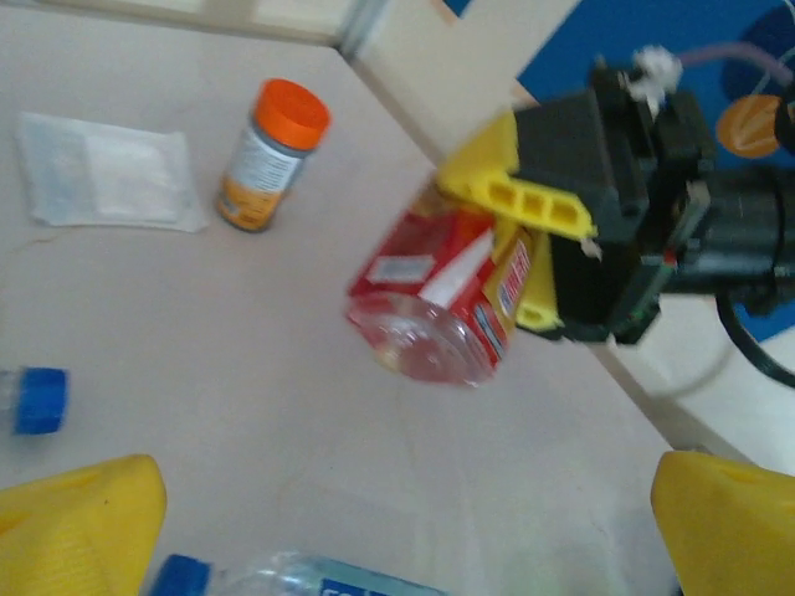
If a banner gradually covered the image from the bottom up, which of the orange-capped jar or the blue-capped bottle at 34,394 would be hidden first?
the blue-capped bottle
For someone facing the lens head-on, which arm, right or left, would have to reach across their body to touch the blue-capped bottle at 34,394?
left
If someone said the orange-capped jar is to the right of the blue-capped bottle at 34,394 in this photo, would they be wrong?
no
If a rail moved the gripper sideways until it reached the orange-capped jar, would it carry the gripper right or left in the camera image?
left
